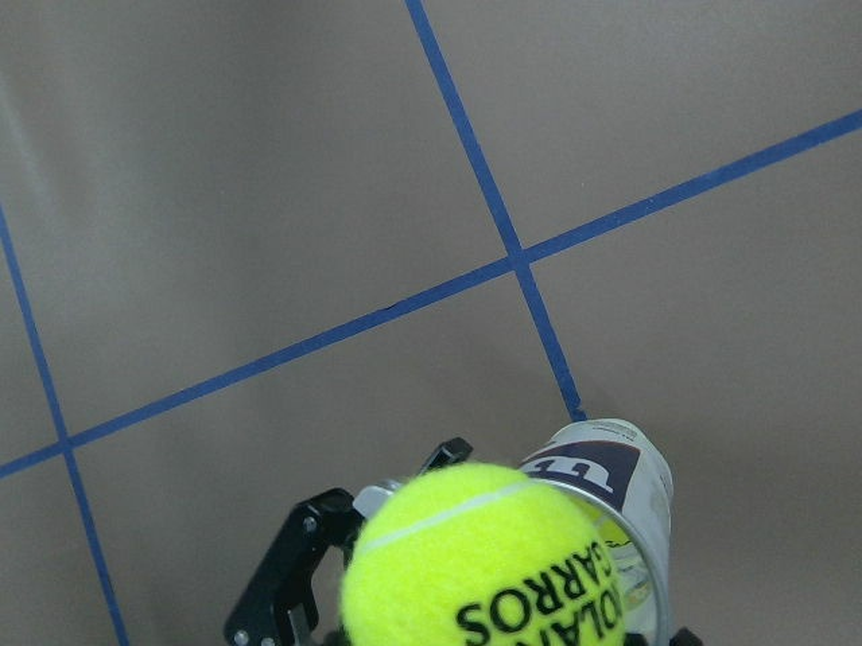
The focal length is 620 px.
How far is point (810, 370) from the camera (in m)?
0.358
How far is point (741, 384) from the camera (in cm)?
36.8
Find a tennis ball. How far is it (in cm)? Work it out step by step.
Pixel: (477, 555)
Edges: (353, 554), (609, 554)
Apparent size = 609 - 353 = 256 px
Real size ≈ 5.6 cm
Distance = focal length · real size / apparent size = 620 · 5.6 / 256 = 13.6 cm
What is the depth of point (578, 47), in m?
0.395
